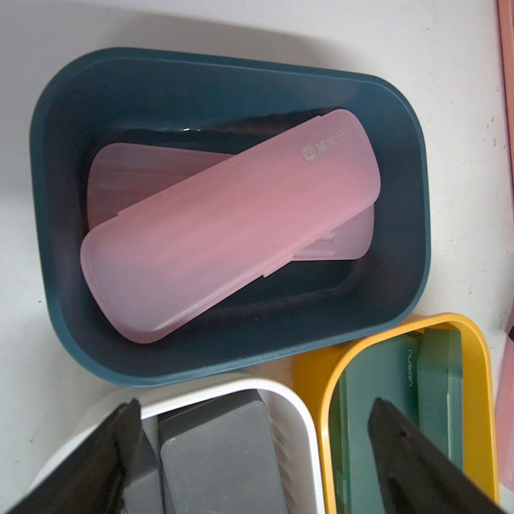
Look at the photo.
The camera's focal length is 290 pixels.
sensor-to-blue tub distance: 172mm.
the blue tub len: 244mm.
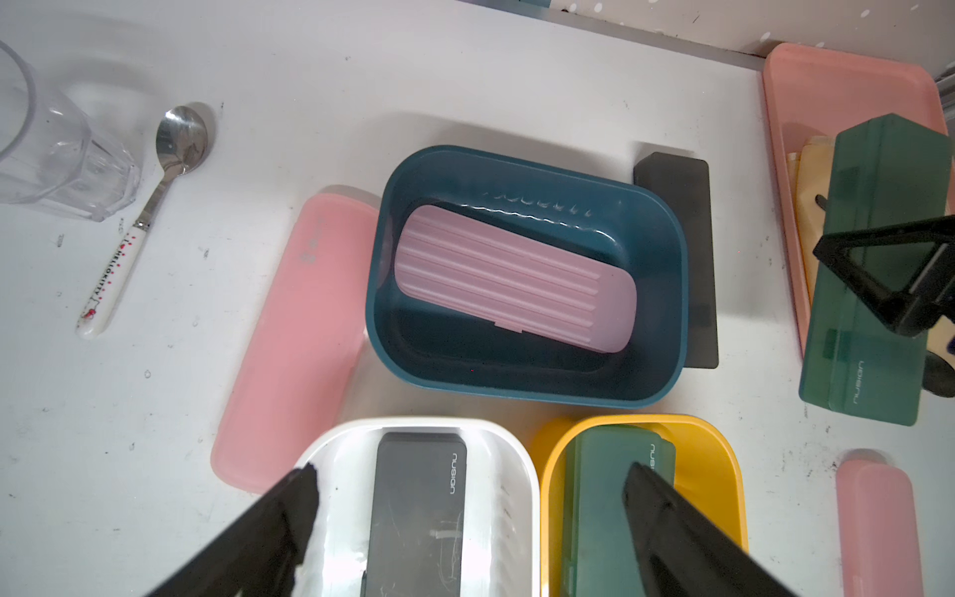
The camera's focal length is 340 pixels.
sensor-to-smooth pink case at (283, 407) distance: 254mm.
